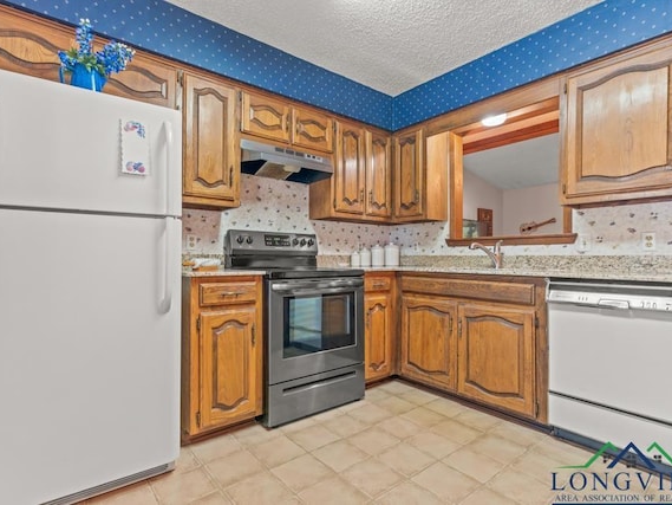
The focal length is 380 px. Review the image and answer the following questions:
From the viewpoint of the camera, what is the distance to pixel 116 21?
2074 millimetres

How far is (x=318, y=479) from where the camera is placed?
5.71 feet

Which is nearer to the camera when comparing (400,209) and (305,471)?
(305,471)

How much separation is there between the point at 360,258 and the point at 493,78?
1.74 metres

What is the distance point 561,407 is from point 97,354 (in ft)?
7.65

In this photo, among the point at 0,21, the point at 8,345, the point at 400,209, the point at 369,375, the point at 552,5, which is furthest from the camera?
the point at 400,209

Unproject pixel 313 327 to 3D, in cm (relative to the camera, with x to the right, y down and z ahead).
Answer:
(-15, 49, 249)

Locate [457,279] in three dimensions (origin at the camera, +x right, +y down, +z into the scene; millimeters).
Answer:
(832, 186, 2604)

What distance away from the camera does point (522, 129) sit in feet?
10.2

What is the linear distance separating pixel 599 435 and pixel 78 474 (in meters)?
2.43

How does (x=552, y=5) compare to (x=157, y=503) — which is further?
(x=552, y=5)

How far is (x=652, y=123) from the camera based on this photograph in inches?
80.4

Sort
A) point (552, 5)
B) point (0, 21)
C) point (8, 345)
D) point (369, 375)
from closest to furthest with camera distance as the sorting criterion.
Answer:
point (8, 345)
point (0, 21)
point (552, 5)
point (369, 375)

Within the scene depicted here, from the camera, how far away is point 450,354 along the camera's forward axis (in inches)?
104

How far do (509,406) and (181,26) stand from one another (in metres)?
3.04

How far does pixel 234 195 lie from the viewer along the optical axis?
8.17 ft

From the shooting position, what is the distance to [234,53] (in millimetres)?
2512

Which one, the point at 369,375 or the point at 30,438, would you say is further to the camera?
the point at 369,375

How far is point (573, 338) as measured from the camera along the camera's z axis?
206 cm

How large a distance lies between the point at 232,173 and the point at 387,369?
1875mm

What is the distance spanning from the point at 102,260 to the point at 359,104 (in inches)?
95.0

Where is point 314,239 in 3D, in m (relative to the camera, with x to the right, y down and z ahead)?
(-0.18, -0.11, 3.16)

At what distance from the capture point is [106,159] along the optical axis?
159 centimetres
